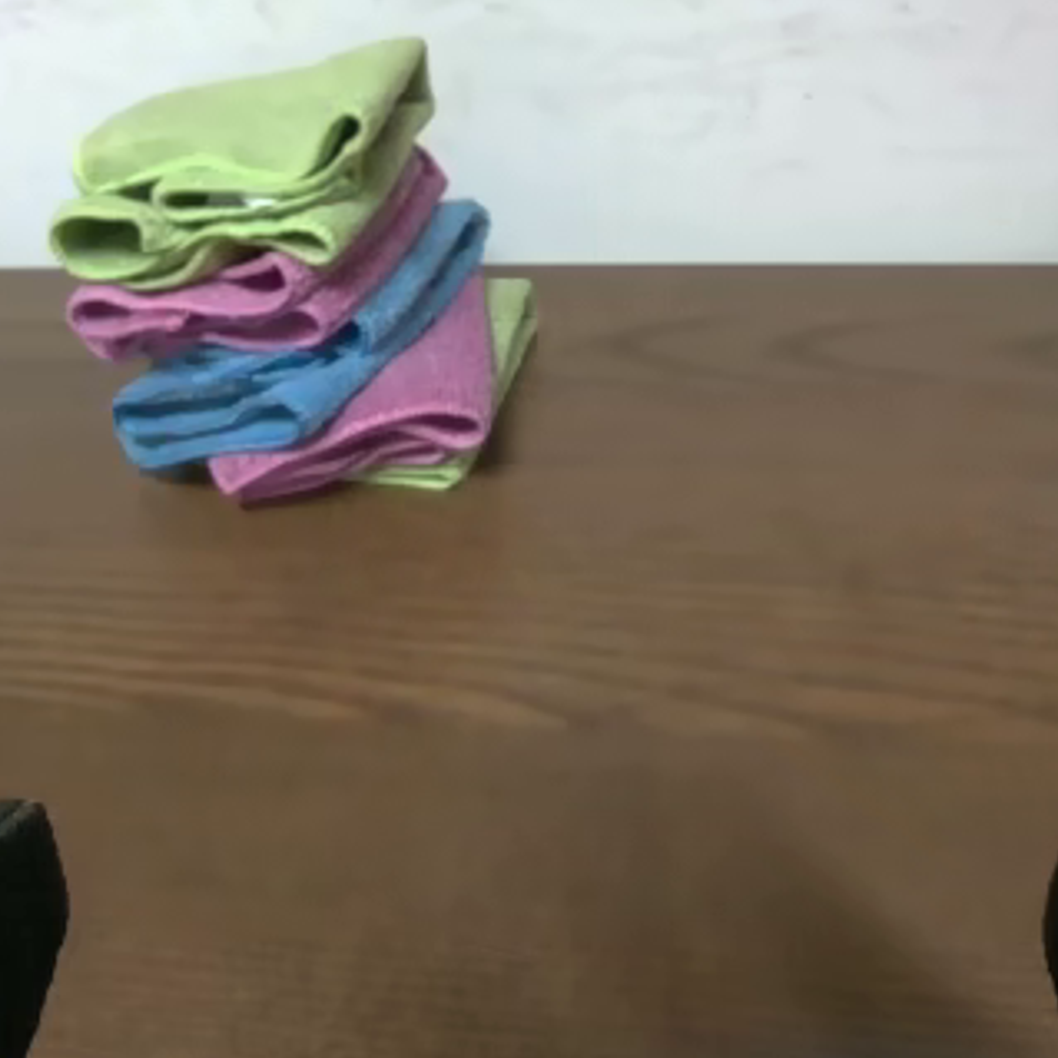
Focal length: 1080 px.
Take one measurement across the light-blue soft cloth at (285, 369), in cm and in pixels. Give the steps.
True size ≈ 16.9 cm
Opposite edges: (131, 456), (479, 262)
Size in pixels = √((479 − 131)² + (456 − 262)²) = 398 px
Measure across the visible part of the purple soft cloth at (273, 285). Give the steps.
True size ≈ 14.1 cm
Opposite edges: (101, 355), (427, 223)
Size in pixels = √((427 − 101)² + (355 − 223)²) = 352 px
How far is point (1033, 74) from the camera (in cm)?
56.9
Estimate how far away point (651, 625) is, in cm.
36.4
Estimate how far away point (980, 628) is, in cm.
35.5
